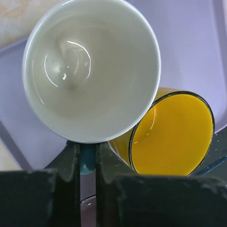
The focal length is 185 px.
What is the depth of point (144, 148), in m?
0.22
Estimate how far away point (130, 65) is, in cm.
12.9
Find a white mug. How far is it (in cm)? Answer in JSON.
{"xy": [91, 71], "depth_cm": 15.9}
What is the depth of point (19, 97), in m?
0.19
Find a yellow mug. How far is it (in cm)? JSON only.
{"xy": [171, 132], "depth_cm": 20.8}
